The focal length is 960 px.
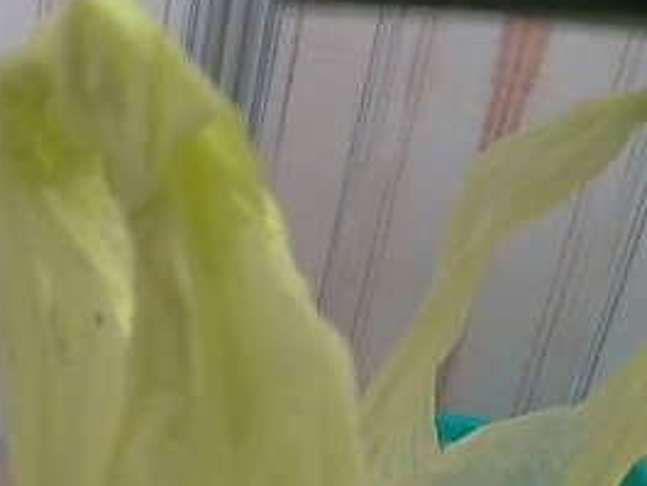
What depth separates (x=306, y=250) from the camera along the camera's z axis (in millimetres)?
873

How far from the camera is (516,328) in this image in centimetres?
79.0

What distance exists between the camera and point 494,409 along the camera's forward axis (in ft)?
2.650

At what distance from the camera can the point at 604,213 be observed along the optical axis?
74.8cm

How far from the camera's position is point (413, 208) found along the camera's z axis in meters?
0.821

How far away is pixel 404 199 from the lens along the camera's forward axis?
823 mm

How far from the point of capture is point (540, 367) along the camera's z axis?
78.5 centimetres

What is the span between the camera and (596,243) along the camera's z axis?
75.3 centimetres

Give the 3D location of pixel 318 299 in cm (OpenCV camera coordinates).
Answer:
(-0.6, 5.2, 87.6)

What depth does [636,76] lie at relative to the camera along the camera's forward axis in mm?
728
